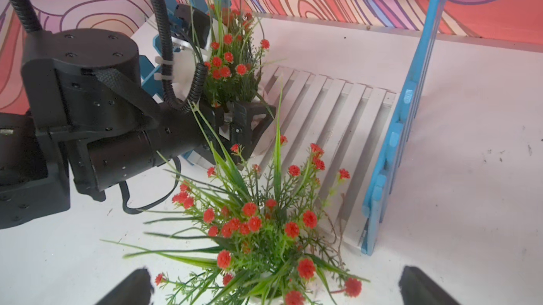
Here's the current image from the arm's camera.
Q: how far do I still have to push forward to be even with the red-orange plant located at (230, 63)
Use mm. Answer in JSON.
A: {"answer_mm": 228}
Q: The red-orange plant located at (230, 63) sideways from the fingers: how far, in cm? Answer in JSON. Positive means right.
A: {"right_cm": -5.8}
